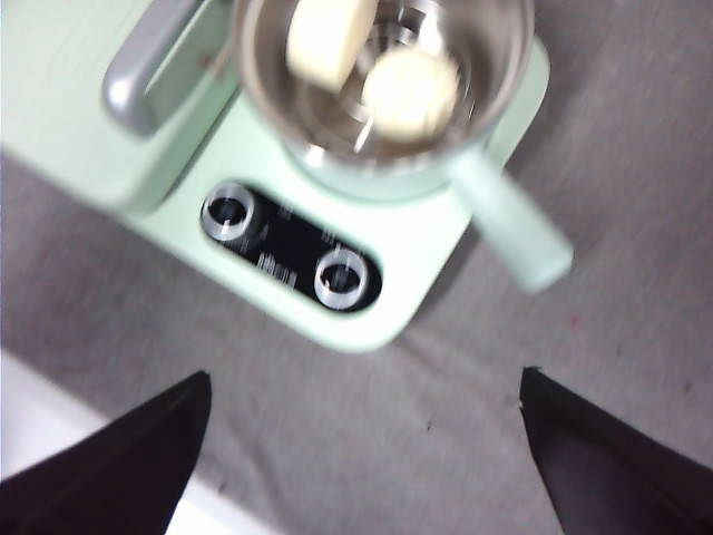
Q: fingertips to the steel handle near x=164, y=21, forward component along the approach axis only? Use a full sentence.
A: For the fingertips to be even with the steel handle near x=164, y=21, the arm must advance 211 millimetres.
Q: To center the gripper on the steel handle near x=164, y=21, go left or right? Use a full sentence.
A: The steel handle near x=164, y=21 is positioned to the gripper's left.
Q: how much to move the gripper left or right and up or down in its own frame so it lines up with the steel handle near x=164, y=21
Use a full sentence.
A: To center the steel handle near x=164, y=21 on the tool axis, the gripper moves 114 millimetres to the left and 98 millimetres up.
